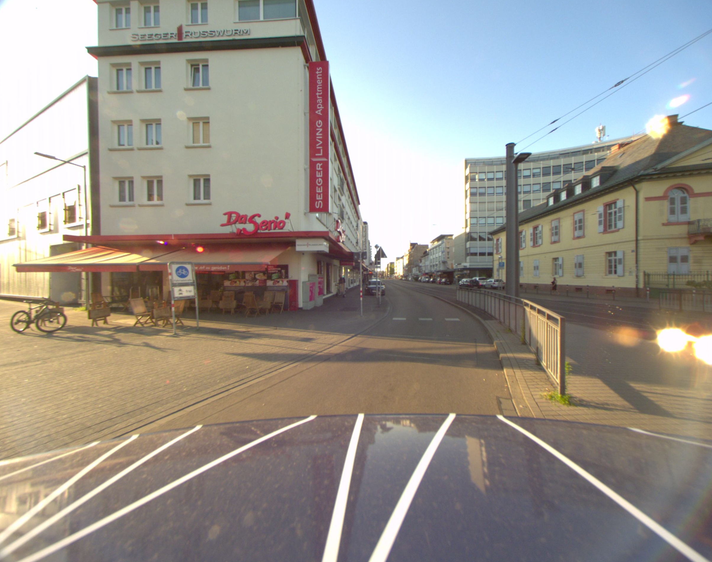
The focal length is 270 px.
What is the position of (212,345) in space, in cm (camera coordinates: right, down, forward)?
(-377, 168, 716)

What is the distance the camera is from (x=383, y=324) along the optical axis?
980 centimetres

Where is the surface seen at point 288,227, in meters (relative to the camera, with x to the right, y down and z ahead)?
(-3.20, -2.52, 12.86)

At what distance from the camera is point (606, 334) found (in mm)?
7309

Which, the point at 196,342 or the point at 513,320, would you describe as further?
the point at 196,342

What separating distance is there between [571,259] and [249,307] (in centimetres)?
3065

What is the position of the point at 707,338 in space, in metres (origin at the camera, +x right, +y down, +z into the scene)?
(9.16, 1.51, 6.88)

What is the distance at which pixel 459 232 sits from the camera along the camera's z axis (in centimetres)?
6433

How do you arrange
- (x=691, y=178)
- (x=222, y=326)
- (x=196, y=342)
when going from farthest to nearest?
(x=691, y=178), (x=222, y=326), (x=196, y=342)

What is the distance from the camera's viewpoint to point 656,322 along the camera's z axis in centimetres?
932

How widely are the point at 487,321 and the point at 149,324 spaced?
12.1m

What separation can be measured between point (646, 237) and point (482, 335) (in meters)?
21.4

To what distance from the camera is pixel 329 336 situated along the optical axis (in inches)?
315

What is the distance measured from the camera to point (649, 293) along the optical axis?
19049mm

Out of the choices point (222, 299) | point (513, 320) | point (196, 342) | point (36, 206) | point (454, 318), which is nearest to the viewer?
point (513, 320)

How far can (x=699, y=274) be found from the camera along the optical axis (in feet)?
59.8

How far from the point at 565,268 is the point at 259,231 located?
100ft

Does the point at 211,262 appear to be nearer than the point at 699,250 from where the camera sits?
Yes

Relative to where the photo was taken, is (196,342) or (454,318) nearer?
(196,342)

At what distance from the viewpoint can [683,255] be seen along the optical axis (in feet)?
60.7

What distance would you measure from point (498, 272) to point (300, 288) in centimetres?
4003

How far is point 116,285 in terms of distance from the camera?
14.1 metres

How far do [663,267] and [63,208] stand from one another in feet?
127
